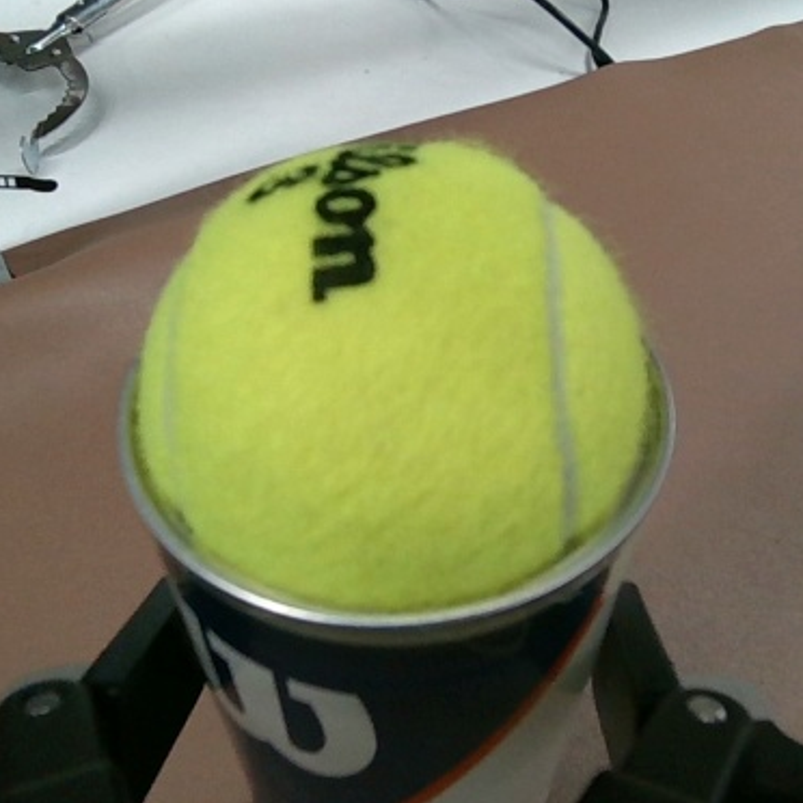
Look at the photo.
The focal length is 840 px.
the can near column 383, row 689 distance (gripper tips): 7 cm
